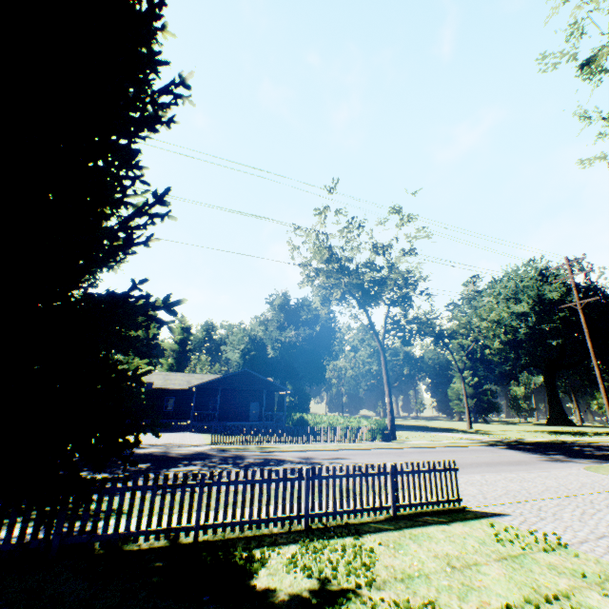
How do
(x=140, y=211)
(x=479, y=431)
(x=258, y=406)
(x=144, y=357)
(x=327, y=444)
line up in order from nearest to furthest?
1. (x=140, y=211)
2. (x=327, y=444)
3. (x=258, y=406)
4. (x=479, y=431)
5. (x=144, y=357)

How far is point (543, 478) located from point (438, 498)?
783 centimetres

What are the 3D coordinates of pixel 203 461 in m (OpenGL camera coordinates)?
(-5.06, -7.87, -15.21)

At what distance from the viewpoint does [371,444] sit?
2327cm

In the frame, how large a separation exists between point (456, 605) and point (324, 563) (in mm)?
2148

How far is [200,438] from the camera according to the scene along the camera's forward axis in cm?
2617

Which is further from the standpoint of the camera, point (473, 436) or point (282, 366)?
point (282, 366)

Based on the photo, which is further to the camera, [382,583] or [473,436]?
[473,436]

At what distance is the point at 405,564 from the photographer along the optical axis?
5637 mm

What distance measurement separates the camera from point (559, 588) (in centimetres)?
499

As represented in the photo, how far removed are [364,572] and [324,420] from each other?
102 feet

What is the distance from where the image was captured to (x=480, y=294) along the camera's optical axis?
253 feet

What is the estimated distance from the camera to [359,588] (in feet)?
15.9

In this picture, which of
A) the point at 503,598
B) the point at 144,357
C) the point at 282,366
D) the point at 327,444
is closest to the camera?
the point at 503,598

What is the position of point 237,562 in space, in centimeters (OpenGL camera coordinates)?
(-122, -470, -554)

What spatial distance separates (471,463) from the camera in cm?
1641

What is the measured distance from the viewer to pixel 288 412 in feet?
158

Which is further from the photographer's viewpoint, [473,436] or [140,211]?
[473,436]

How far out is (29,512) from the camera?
5691 millimetres

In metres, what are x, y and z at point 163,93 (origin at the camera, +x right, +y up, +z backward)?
(-3.94, 5.88, -8.50)

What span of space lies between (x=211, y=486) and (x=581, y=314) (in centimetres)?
2179

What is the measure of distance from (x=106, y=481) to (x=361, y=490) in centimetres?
595

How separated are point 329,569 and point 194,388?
3335cm
